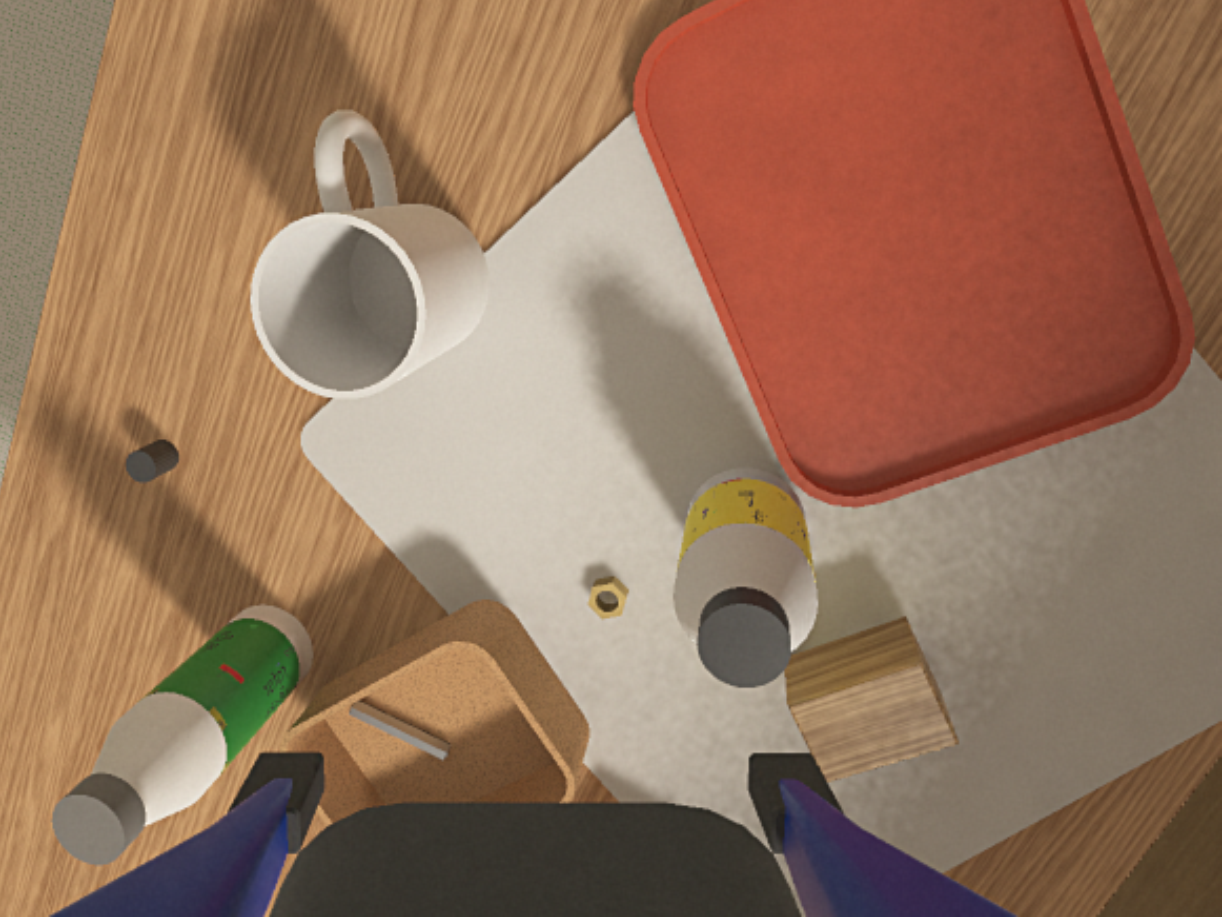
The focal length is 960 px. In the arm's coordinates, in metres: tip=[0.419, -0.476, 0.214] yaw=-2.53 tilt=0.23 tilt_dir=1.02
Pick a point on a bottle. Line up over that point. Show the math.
Bottle: pixel (745, 577)
Going straight down, the gripper lands at: (672, 386)
Offset right in the picture ≈ 0.033 m
Offset up in the picture ≈ -0.043 m
Picture right, in the arm's axes = (cos(yaw), sin(yaw)) = (cos(-2.53), sin(-2.53)) = (-0.819, -0.574)
Picture up, in the arm's axes = (-sin(yaw), cos(yaw)) = (0.574, -0.819)
Move = offset right * picture right + offset up * picture up = 0.033 * (-0.819, -0.574) + (-0.043) * (0.574, -0.819) = (-0.052, 0.016) m
Goal = tip + move = (0.419, -0.476) + (-0.052, 0.016) = (0.367, -0.460) m
Length of the move = sqrt((-0.052)^2 + 0.016^2) = 0.054 m
Lined up already (within 0.02 m)? 0.054 >= 0.02, so no
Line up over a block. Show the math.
Block: pixel (867, 701)
Going straight down, the gripper lands at: (672, 386)
Offset right in the picture ≈ 0.086 m
Offset up in the picture ≈ -0.115 m
Picture right, in the arm's axes = (cos(yaw), sin(yaw)) = (cos(-2.53), sin(-2.53)) = (-0.819, -0.574)
Picture up, in the arm's axes = (-sin(yaw), cos(yaw)) = (0.574, -0.819)
Move = offset right * picture right + offset up * picture up = 0.086 * (-0.819, -0.574) + (-0.115) * (0.574, -0.819) = (-0.136, 0.045) m
Goal = tip + move = (0.419, -0.476) + (-0.136, 0.045) = (0.283, -0.431) m
Length of the move = sqrt((-0.136)^2 + 0.045^2) = 0.143 m
Lined up already (within 0.02 m)? 0.143 >= 0.02, so no
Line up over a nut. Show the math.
Nut: pixel (604, 606)
Going straight down, the gripper lands at: (672, 386)
Offset right in the picture ≈ -0.026 m
Offset up in the picture ≈ -0.104 m
Picture right, in the arm's axes = (cos(yaw), sin(yaw)) = (cos(-2.53), sin(-2.53)) = (-0.819, -0.574)
Picture up, in the arm's axes = (-sin(yaw), cos(yaw)) = (0.574, -0.819)
Move = offset right * picture right + offset up * picture up = -0.026 * (-0.819, -0.574) + (-0.104) * (0.574, -0.819) = (-0.038, 0.100) m
Goal = tip + move = (0.419, -0.476) + (-0.038, 0.100) = (0.381, -0.376) m
Length of the move = sqrt((-0.038)^2 + 0.100^2) = 0.107 m
Lined up already (within 0.02 m)? 0.107 >= 0.02, so no
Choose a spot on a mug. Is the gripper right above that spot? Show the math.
Mug: pixel (356, 287)
Going straight down, the gripper lands at: (672, 386)
Offset right in the picture ≈ -0.141 m
Offset up in the picture ≈ 0.038 m
Picture right, in the arm's axes = (cos(yaw), sin(yaw)) = (cos(-2.53), sin(-2.53)) = (-0.819, -0.574)
Picture up, in the arm's axes = (-sin(yaw), cos(yaw)) = (0.574, -0.819)
Move = offset right * picture right + offset up * picture up = -0.141 * (-0.819, -0.574) + 0.038 * (0.574, -0.819) = (0.137, 0.050) m
Goal = tip + move = (0.419, -0.476) + (0.137, 0.050) = (0.556, -0.426) m
Length of the move = sqrt(0.137^2 + 0.050^2) = 0.146 m
Lined up (within 0.02 m)? 0.146 >= 0.02, so no
